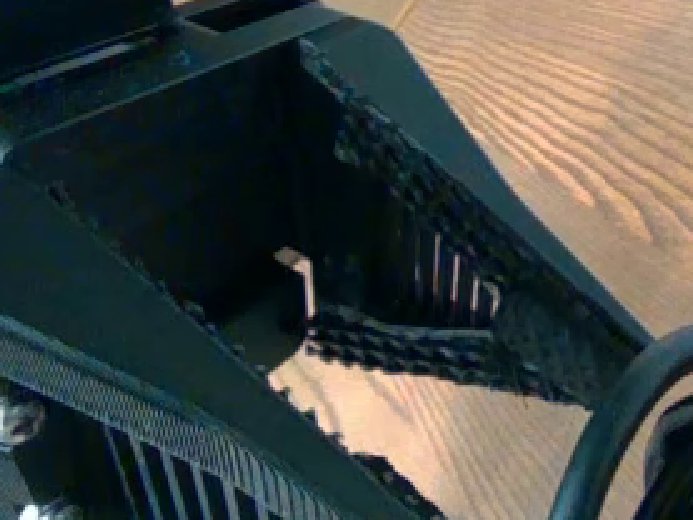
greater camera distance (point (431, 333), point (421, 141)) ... point (431, 333)
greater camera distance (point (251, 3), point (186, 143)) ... point (251, 3)
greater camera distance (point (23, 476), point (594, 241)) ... point (594, 241)
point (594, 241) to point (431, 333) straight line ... 336 mm
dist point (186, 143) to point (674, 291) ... 323 mm
